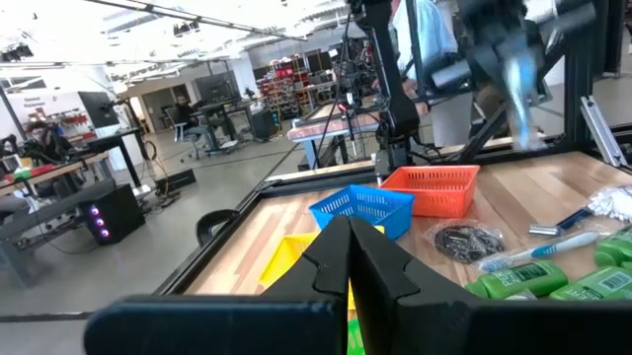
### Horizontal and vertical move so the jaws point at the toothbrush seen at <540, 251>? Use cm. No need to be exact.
About 27cm to the right and 16cm down.

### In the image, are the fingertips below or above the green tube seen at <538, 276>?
The fingertips appear above the green tube seen at <538, 276> in the image.

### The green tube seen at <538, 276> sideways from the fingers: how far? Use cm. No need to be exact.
Best guess: 23cm to the right.

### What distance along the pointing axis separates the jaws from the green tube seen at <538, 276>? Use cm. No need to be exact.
Looks like 19cm.

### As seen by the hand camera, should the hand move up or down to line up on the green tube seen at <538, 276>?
Down from the camera's view.

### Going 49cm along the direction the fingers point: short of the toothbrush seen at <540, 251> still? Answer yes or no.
No

